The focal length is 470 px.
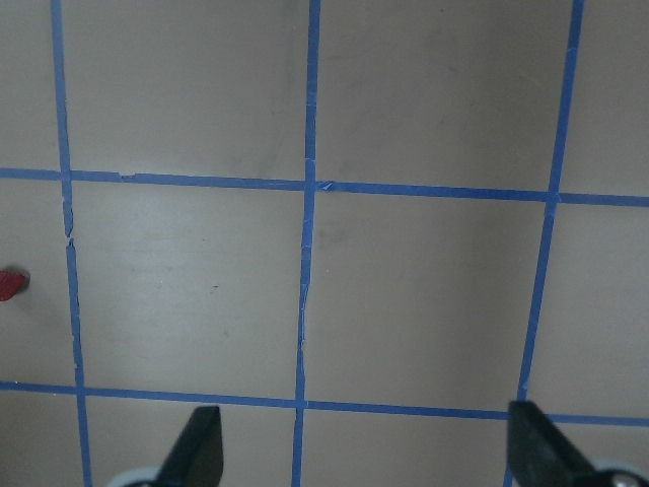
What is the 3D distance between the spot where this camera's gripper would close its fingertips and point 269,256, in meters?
0.332

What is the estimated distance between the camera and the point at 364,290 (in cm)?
48.6

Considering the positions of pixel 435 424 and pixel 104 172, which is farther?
pixel 435 424

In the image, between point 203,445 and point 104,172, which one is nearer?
point 203,445

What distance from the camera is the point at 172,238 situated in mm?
481

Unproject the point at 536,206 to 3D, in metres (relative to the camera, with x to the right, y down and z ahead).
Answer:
(0.207, -0.038, 0.462)

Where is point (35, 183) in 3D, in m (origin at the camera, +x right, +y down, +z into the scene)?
(-0.292, -0.062, 0.472)

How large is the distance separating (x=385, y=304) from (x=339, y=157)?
0.518ft

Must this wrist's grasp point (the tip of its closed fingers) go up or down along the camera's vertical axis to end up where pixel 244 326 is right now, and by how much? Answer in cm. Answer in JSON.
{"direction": "down", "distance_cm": 2.8}

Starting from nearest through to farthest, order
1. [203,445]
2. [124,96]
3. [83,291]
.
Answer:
1. [203,445]
2. [124,96]
3. [83,291]

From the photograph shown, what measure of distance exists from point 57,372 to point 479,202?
1.590ft

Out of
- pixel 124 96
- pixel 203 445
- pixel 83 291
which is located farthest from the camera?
pixel 83 291

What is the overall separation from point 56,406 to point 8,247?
18.5cm

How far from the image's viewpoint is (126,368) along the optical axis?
0.513 metres

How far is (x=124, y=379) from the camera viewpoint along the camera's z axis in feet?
1.691

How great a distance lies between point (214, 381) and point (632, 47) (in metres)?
0.528

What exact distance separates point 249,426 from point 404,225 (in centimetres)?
28.0

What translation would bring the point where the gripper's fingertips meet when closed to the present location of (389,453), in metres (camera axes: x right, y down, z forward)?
(0.059, 0.174, 0.365)

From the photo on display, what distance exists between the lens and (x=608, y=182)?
0.455 meters

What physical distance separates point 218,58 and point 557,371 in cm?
46.8

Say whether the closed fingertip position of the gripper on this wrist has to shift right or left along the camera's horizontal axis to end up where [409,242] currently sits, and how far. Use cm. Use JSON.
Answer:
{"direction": "right", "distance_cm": 7.2}

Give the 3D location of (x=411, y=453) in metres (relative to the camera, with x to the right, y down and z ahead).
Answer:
(0.095, 0.232, 0.524)

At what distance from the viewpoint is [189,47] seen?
0.441m

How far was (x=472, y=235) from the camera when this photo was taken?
1.544 feet

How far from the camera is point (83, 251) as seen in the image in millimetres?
486

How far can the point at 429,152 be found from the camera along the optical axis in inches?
17.89

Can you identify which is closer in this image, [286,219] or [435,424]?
[286,219]
